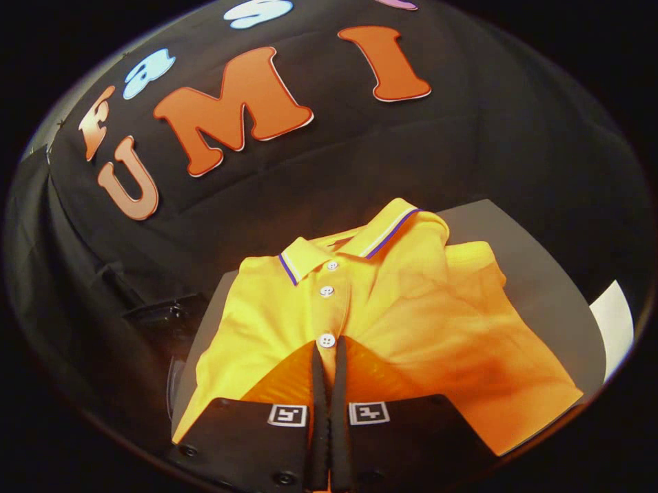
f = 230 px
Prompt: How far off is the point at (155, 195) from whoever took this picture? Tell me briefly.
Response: 54.9 cm from the camera.

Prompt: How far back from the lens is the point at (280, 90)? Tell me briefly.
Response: 38.3 cm from the camera.

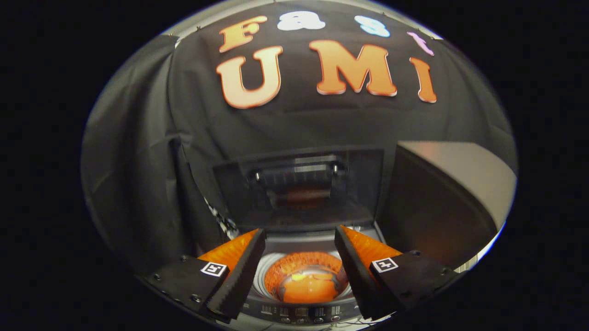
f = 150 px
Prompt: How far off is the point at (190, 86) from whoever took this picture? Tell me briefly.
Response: 51.3 cm from the camera.

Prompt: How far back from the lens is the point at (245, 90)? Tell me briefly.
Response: 52.8 cm from the camera.

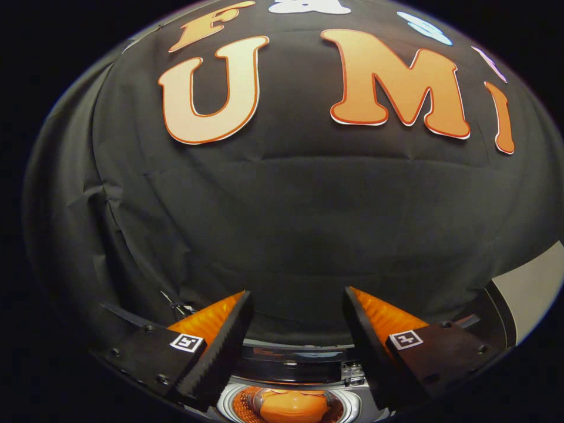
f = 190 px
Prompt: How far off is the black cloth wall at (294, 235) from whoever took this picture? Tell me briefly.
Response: 47.0 cm from the camera.

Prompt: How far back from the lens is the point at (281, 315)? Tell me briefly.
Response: 68.4 cm from the camera.

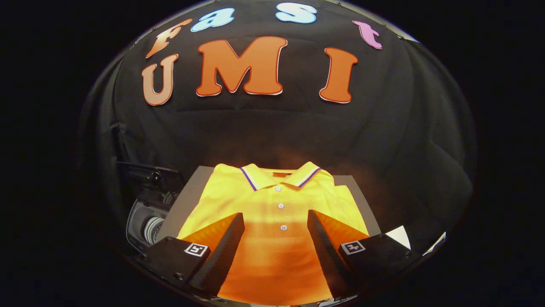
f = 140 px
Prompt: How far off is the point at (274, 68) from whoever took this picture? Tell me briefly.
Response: 42.1 cm from the camera.

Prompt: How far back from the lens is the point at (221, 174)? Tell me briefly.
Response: 27.8 cm from the camera.

